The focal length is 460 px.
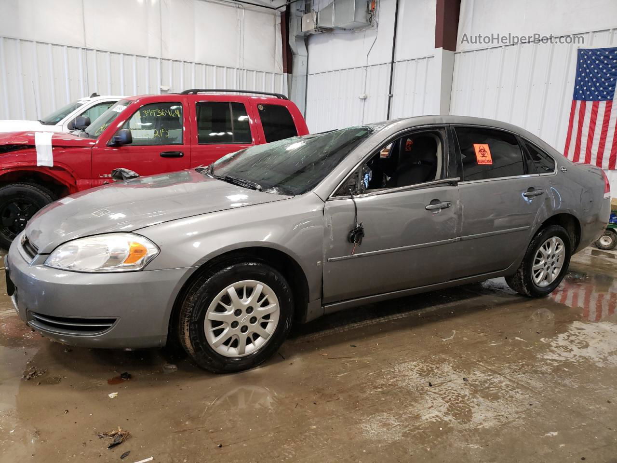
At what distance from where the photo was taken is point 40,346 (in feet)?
9.25

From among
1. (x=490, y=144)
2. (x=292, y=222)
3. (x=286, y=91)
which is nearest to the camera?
(x=292, y=222)

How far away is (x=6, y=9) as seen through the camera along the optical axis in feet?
29.1

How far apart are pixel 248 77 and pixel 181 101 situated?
289 inches

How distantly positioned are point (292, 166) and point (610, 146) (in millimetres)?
5820

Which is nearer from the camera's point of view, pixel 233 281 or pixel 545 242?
pixel 233 281

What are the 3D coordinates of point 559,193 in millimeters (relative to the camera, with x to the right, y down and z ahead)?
(2023, -309, 3689)

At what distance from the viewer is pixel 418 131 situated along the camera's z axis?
315 centimetres

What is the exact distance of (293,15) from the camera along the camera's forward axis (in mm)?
12172

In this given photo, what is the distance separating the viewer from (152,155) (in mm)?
4859

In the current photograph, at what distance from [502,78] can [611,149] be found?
2.12 metres

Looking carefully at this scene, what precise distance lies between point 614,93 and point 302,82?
308 inches

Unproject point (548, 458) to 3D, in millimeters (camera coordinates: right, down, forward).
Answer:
(1053, 996, 2010)

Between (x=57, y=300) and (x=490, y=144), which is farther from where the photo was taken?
(x=490, y=144)

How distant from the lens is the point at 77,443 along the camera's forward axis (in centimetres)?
197

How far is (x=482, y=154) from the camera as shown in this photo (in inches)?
132

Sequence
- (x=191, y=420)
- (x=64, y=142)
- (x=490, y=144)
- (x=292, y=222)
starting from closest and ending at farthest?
1. (x=191, y=420)
2. (x=292, y=222)
3. (x=490, y=144)
4. (x=64, y=142)

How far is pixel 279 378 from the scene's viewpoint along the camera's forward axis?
8.41 ft

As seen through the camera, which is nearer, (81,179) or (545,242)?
(545,242)

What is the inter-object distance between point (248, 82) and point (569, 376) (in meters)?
10.9

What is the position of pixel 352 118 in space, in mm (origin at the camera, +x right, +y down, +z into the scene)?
(1046, -2698, 10969)

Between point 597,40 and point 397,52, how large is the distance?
4.01 metres

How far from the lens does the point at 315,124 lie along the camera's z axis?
12320mm
